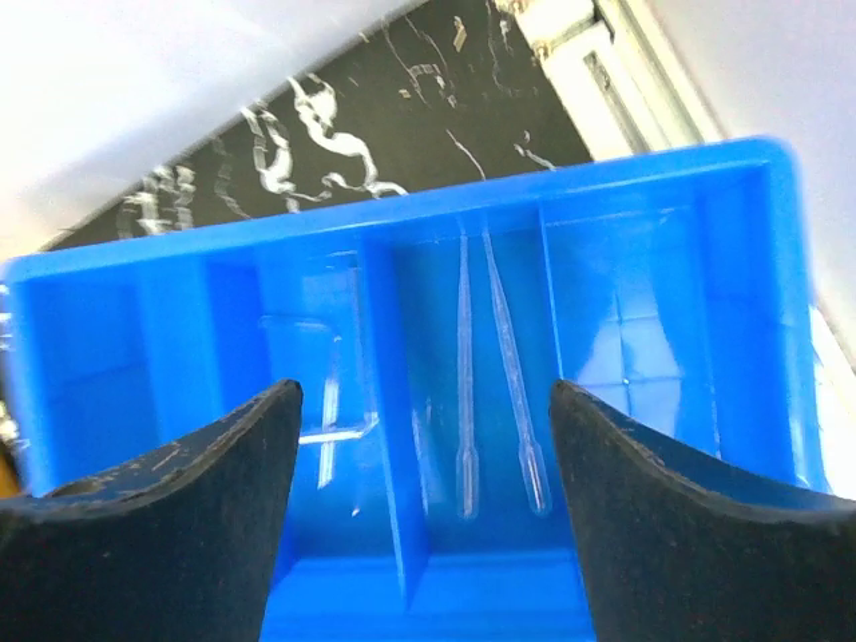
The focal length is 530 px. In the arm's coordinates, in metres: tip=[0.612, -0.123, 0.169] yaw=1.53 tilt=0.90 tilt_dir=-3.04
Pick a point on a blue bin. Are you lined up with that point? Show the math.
Blue bin: pixel (652, 270)
Going straight down, the gripper lands at: (476, 365)
Error right in the image ~ 0.093 m
Error up in the image ~ 0.049 m
Image right, in the arm's axes = (cos(yaw), sin(yaw)) = (cos(1.53), sin(1.53)) = (0.041, 0.999)
Image up, in the arm's axes = (-sin(yaw), cos(yaw)) = (-0.999, 0.041)
Move = error right * image right + error up * image up = 0.093 * (0.041, 0.999) + 0.049 * (-0.999, 0.041) = (-0.045, 0.095) m
Goal = tip + move = (0.612, -0.123) + (-0.045, 0.095) = (0.567, -0.028) m
Distance to move = sqrt((-0.045)**2 + 0.095**2) = 0.105 m
Lined up (within 0.02 m)? 0.105 >= 0.02, so no
